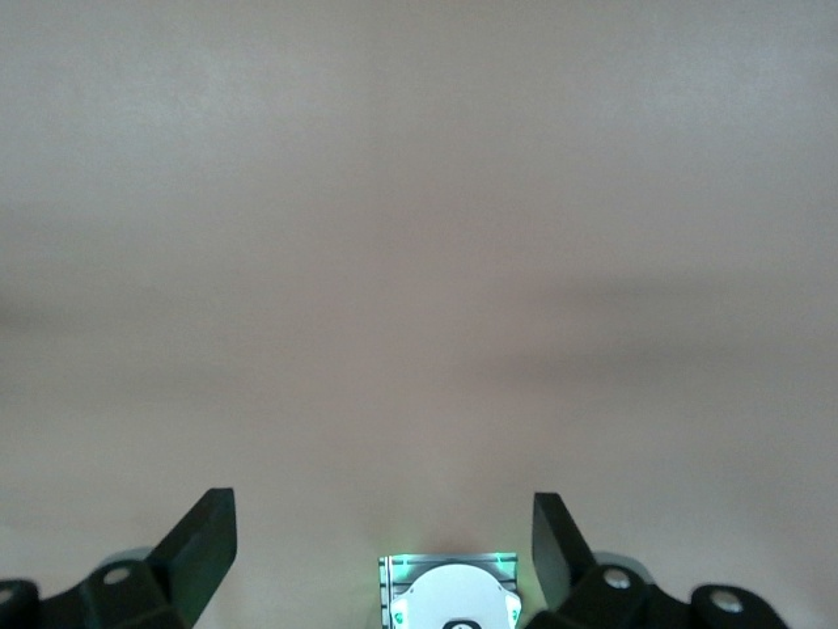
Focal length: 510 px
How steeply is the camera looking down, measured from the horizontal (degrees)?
73 deg
